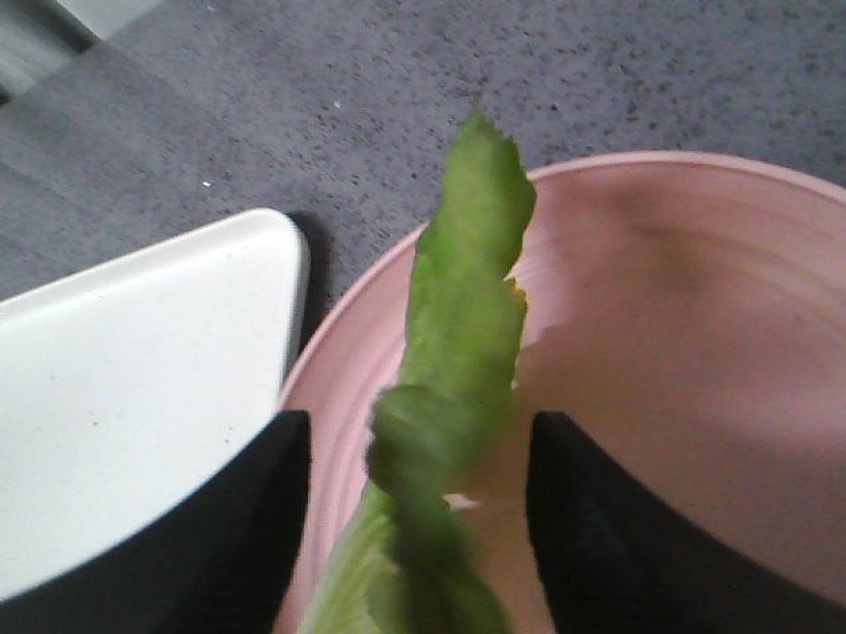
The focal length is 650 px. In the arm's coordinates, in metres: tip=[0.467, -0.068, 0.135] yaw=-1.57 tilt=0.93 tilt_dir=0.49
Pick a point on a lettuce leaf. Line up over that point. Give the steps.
Lettuce leaf: at (398, 575)
Where the gripper would land: (423, 460)
Error right in the image ≈ -0.003 m
Error up in the image ≈ -0.020 m
Image right, in the arm's axes = (cos(yaw), sin(yaw)) = (cos(-1.57), sin(-1.57)) = (0.001, -1.000)
Image up, in the arm's axes = (-sin(yaw), cos(yaw)) = (1.000, 0.001)
Move = error right × image right + error up × image up = -0.003 × (0.001, -1.000) + (-0.020) × (1.000, 0.001) = (-0.020, 0.003) m
Goal = tip + move = (0.467, -0.068) + (-0.020, 0.003) = (0.447, -0.065) m
Distance to move = √((-0.020)² + 0.003²) = 0.02022 m
Already lined up (within 0.02 m)? 0.02022 ≥ 0.02, so no
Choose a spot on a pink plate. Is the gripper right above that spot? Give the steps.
Pink plate: at (682, 274)
Where the gripper would land: (423, 460)
Error right in the image ≈ 0.041 m
Error up in the image ≈ 0.056 m
Image right, in the arm's axes = (cos(yaw), sin(yaw)) = (cos(-1.57), sin(-1.57)) = (0.001, -1.000)
Image up, in the arm's axes = (-sin(yaw), cos(yaw)) = (1.000, 0.001)
Move = error right × image right + error up × image up = 0.041 × (0.001, -1.000) + 0.056 × (1.000, 0.001) = (0.056, -0.041) m
Goal = tip + move = (0.467, -0.068) + (0.056, -0.041) = (0.523, -0.109) m
Distance to move = √(0.056² + (-0.041)²) = 0.069 m
Lined up (within 0.02 m)? 0.069 ≥ 0.02, so no
